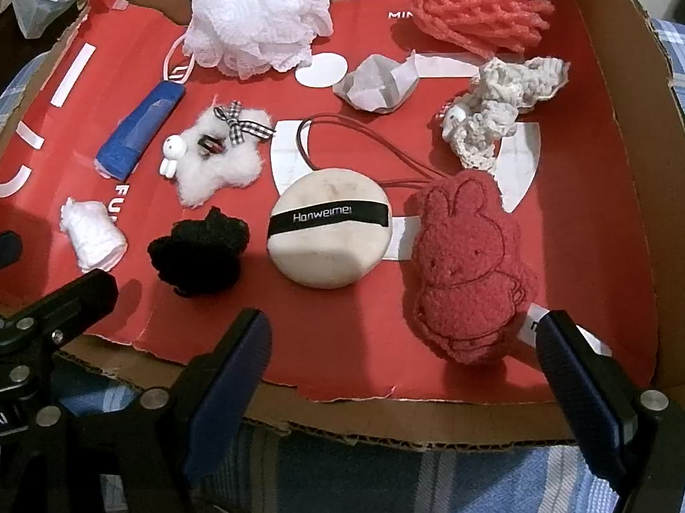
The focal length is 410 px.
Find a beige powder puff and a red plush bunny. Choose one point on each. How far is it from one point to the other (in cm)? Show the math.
Beige powder puff: at (328, 238), depth ≈ 16.4 cm
Red plush bunny: at (468, 265), depth ≈ 13.3 cm
Gap in the image plane ≈ 5.2 cm
Depth gap = 16.4 - 13.3 = 3.1 cm
Distance = √(gap in the image plane² + depth gap²) = √(5.2² + 3.1²) = 6.1 cm
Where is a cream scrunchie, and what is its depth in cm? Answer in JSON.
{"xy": [497, 102], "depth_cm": 16.0}
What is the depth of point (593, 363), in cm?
8.1
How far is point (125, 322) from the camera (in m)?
0.159
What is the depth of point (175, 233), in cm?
15.5
